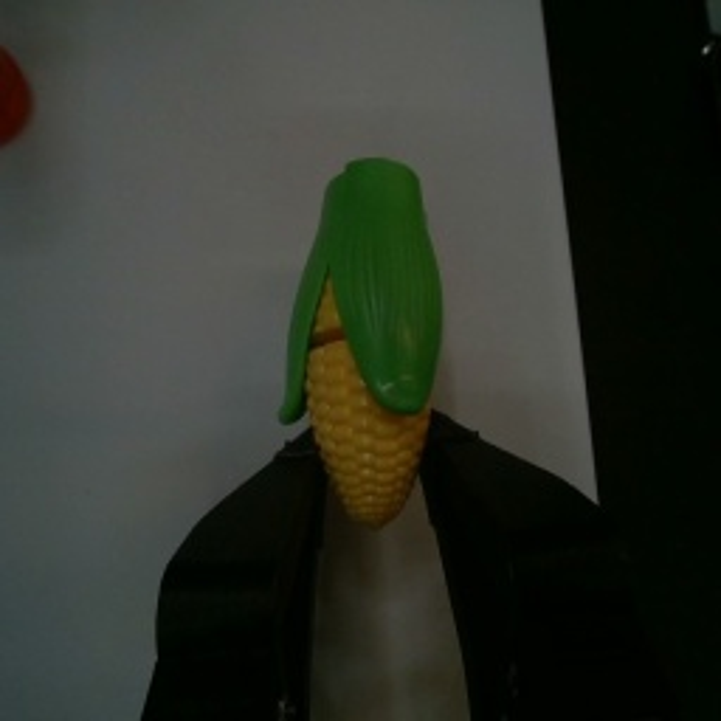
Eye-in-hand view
Input: Camera distance of point column 612, row 575?
Output: 7.2 centimetres
Input: Camera distance of point column 257, row 595?
Output: 7.0 centimetres
Input: Between point column 612, row 575 and point column 257, row 595, what's the distance?
Output: 5.7 centimetres
